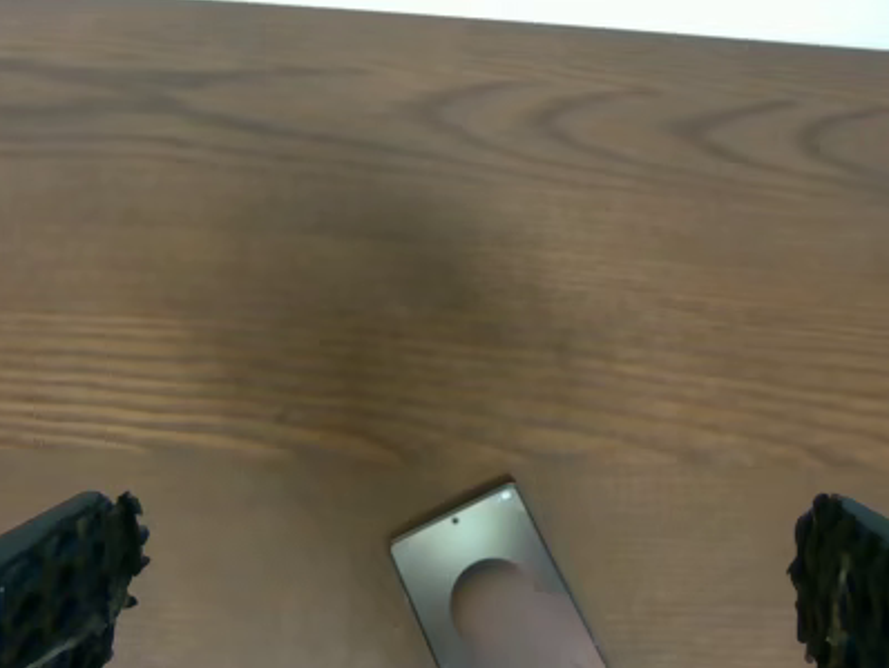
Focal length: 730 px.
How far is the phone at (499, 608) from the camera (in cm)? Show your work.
Real span ≈ 7.4 cm
Edge pixels: (429, 644), (561, 578)
Span in pixels = √((561 − 429)² + (644 − 578)²) = 148 px
Depth = focal length × real span / span in pixels = 730 × 7.4 / 148 = 36.5 cm
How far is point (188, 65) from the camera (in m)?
0.530
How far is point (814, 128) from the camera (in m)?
0.558
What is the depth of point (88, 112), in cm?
50.2
